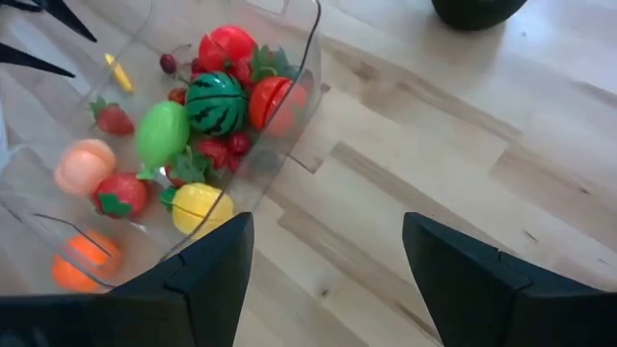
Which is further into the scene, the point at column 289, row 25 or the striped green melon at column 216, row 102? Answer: The point at column 289, row 25 is more distant.
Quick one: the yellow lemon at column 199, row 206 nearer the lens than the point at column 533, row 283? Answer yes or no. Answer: No.
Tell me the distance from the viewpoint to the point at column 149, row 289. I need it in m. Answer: Its depth is about 0.058 m.
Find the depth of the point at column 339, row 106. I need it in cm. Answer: Estimated at 32.4 cm.
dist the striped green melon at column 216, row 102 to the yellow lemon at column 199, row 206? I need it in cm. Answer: Around 9.5 cm, point to point.
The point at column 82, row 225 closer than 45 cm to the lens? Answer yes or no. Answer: Yes.
